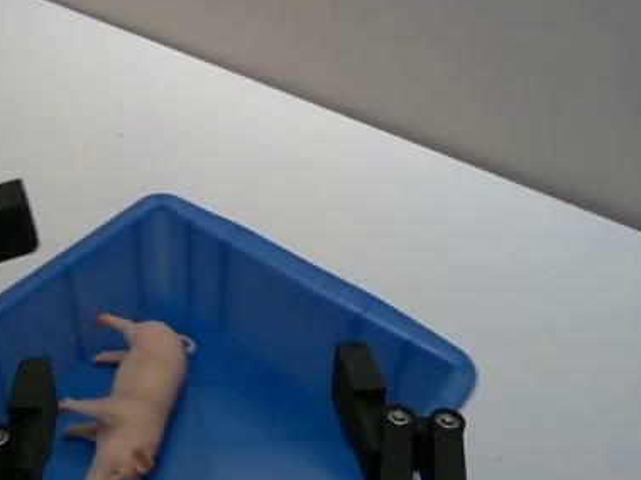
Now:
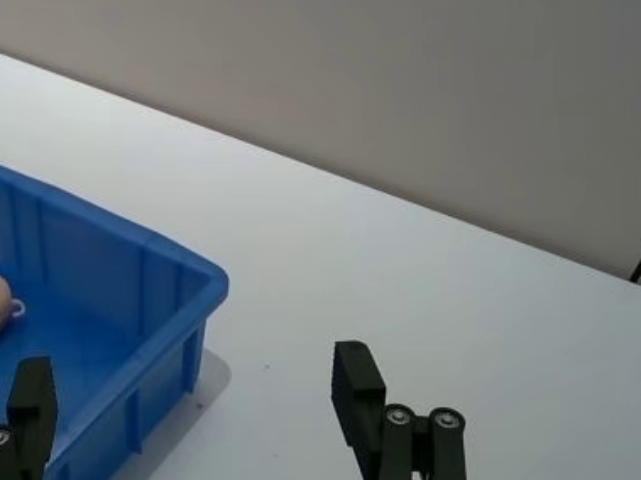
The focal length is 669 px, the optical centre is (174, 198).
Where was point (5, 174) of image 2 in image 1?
[183, 209]
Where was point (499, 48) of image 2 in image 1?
out of view
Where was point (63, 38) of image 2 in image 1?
[216, 23]
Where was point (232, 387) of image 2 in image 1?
out of view
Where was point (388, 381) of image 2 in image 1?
out of view
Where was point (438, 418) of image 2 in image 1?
on the gripper
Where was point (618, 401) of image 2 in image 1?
out of view
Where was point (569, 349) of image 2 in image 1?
out of view
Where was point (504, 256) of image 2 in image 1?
out of view
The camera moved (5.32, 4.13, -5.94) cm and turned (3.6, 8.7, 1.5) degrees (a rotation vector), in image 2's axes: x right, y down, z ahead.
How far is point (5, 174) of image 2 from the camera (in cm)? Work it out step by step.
Same point in image 1: (183, 209)
Lens distortion: small
Corrected for the turn = (183, 209) rotated by (-3.6, -8.7, -1.5) degrees = (82, 253)
Disparity in y = 253 - 174 = 79 px
Pixels from centre = 253 - 198 = 55 px
Depth = (focal length · move down - pixels from centre · move ahead) / disparity = (669 · 4.13 - 55 · (-5.94)) / 79 = (2762.97 - (-326.7)) / 79 = 3089.67 / 79 = 39.1 cm
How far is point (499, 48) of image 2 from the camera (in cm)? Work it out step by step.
Same point in image 1: out of view, so can't triangulate
Estimated depth ≈ 43.8 cm
